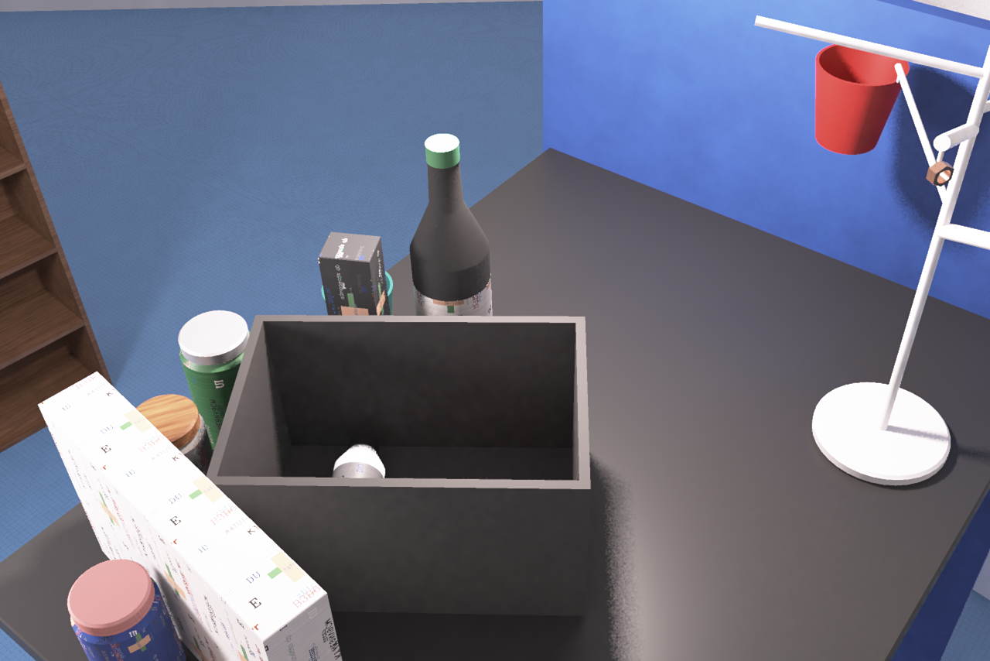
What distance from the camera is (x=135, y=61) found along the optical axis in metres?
3.441

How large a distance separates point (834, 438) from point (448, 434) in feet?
1.242

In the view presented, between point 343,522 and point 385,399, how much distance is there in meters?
0.199

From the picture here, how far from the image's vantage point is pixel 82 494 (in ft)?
3.097

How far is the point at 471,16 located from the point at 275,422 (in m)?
2.798

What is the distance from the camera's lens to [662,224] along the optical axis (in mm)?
1368

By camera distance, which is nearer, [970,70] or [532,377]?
[970,70]

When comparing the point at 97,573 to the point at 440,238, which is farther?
the point at 440,238

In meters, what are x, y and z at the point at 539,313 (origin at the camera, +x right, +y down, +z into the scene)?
(0.051, -0.019, 1.248)

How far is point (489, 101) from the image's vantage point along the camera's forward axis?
3195mm

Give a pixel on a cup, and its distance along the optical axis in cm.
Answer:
(853,104), 102.9 cm

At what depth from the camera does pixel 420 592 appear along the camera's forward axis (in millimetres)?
937

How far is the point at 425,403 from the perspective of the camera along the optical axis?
1057 millimetres

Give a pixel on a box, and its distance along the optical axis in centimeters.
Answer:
(186, 535), 78.3 centimeters

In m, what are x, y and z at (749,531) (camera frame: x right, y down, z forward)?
(0.235, 0.185, 1.013)

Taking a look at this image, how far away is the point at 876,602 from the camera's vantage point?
3.124 ft

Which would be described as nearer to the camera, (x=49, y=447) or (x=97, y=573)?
(x=97, y=573)

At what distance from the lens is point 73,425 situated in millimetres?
867

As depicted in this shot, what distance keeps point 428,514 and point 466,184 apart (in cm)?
208.6
